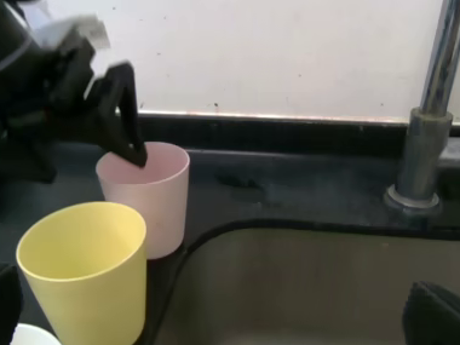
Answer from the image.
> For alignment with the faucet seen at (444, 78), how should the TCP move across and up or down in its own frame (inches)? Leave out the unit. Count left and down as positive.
(-8.0, +1.3)
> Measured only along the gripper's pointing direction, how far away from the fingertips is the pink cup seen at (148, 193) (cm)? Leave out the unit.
17.4
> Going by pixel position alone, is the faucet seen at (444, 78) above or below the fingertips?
above
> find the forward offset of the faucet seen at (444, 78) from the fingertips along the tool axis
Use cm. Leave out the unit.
27.4
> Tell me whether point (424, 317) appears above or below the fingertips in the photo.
below
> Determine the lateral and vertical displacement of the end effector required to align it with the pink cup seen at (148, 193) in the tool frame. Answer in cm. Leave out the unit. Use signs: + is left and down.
(+5.2, +9.3)
